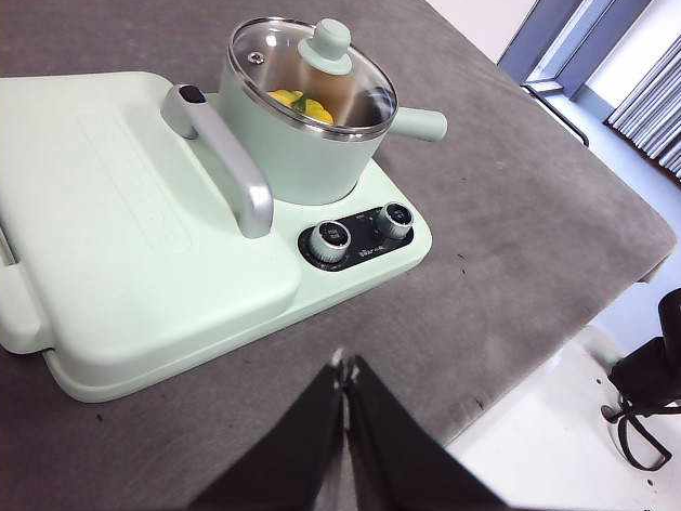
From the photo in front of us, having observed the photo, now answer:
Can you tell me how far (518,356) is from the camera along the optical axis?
51.6 centimetres

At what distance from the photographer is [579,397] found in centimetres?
50.7

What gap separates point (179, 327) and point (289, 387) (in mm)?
129

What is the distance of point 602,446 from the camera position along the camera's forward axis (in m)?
0.475

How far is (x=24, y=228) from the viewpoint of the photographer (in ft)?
1.003

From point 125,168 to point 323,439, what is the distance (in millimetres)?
329

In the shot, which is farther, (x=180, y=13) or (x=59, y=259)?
(x=180, y=13)

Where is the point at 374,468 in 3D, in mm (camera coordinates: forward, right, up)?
(78, 5, -34)

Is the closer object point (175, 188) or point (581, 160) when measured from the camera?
point (175, 188)

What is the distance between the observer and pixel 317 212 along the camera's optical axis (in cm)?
45.5

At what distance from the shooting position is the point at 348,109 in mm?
454

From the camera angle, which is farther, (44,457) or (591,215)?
(591,215)

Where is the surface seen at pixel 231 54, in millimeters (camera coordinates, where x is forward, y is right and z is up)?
(398, -88, 162)

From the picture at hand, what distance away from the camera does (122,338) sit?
0.940 feet

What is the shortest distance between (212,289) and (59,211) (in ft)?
0.359

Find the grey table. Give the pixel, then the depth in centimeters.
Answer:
(511, 266), 61.2 centimeters

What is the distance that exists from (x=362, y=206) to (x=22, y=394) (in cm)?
31.2

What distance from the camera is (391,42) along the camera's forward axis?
2.914ft
